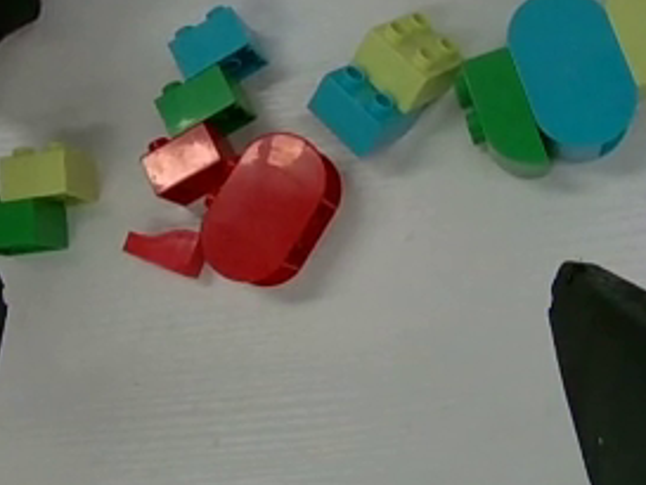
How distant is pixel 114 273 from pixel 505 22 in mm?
200

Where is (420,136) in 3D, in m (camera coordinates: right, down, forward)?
(0.040, -0.045, 0.389)

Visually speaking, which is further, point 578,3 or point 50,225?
point 50,225

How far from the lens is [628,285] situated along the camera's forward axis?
0.131 m

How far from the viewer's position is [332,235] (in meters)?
0.392

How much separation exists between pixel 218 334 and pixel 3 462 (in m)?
0.114

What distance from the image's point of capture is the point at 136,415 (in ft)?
1.319

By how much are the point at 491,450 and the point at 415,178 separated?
11.0 cm

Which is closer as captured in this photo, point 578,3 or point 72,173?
point 578,3

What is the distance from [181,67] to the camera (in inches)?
14.98

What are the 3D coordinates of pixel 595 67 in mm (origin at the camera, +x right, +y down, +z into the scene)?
(100, -65, 345)

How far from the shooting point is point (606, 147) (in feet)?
1.166

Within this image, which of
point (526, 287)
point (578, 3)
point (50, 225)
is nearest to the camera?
point (578, 3)

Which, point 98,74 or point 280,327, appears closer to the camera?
point 280,327

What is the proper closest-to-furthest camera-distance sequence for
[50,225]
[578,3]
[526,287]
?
[578,3], [526,287], [50,225]

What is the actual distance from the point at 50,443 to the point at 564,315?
31.5 cm

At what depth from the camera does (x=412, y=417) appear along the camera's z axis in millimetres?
378

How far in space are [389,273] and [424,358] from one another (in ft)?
0.120

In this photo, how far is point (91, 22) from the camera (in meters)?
0.426

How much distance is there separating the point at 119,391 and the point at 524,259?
0.179 m

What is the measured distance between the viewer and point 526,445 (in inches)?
14.51

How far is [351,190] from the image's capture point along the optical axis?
0.392 meters

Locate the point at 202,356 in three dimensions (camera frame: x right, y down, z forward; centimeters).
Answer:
(-5.1, 4.7, 39.9)
